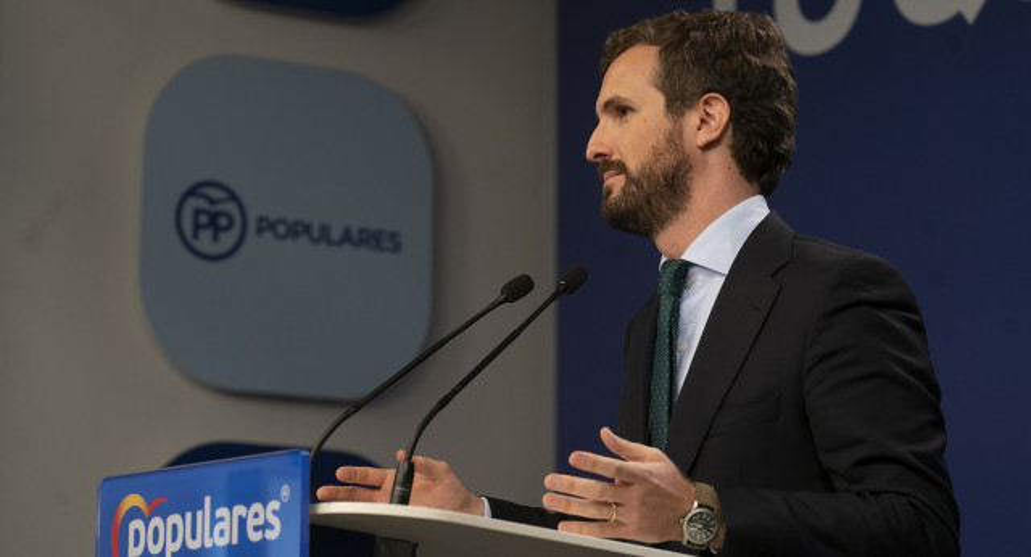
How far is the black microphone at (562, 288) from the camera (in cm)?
527.1
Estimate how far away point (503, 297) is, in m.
5.522
